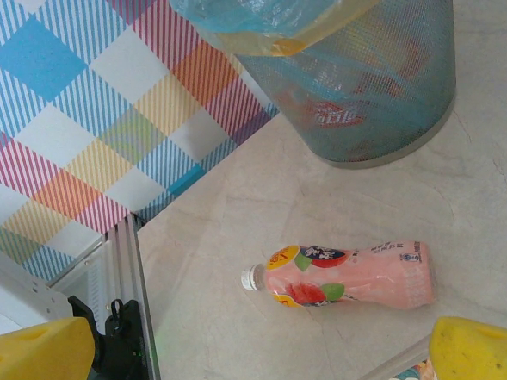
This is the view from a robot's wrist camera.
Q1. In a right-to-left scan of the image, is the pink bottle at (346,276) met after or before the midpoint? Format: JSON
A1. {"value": "before"}

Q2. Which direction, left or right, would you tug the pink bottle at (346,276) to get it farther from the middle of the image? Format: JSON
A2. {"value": "right"}

